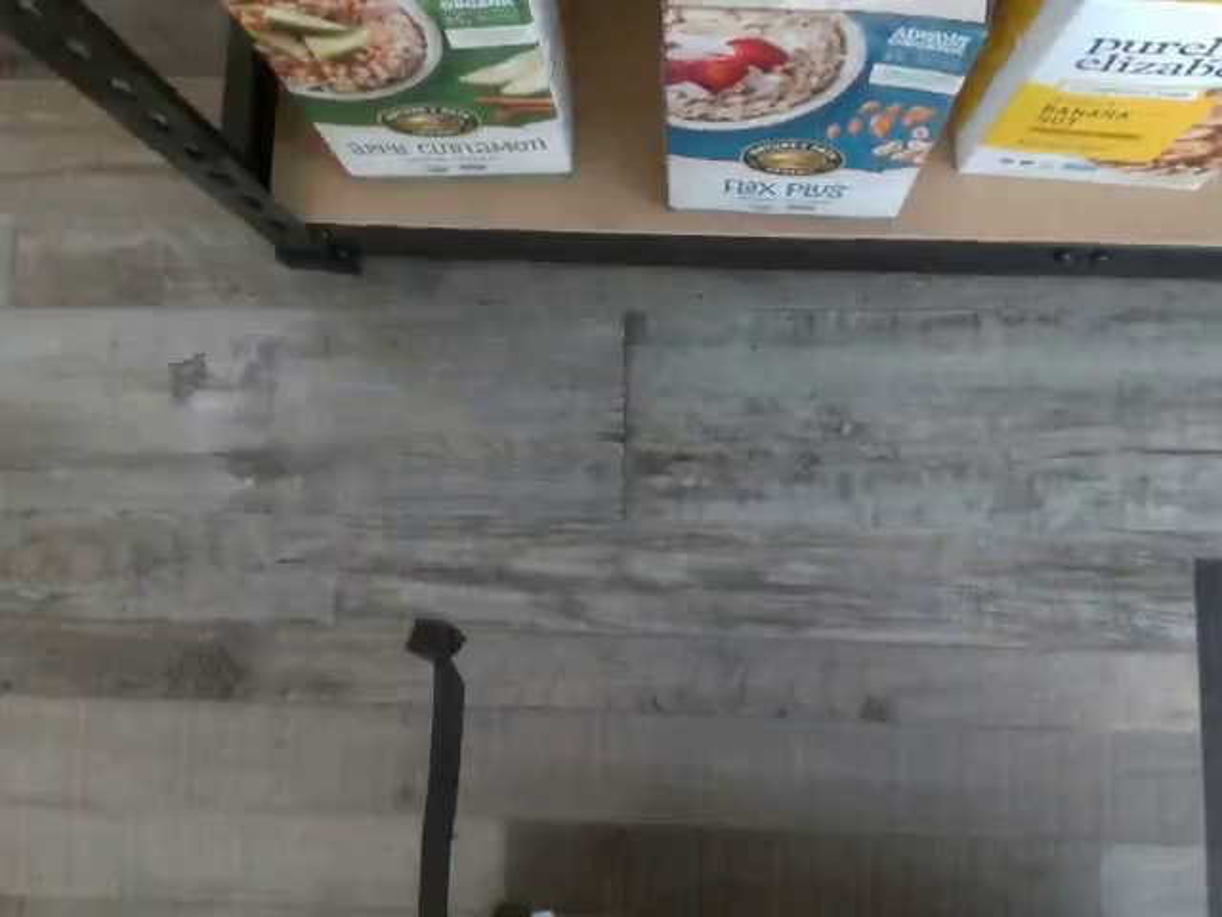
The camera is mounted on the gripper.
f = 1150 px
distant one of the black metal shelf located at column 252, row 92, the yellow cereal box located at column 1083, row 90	black metal shelf
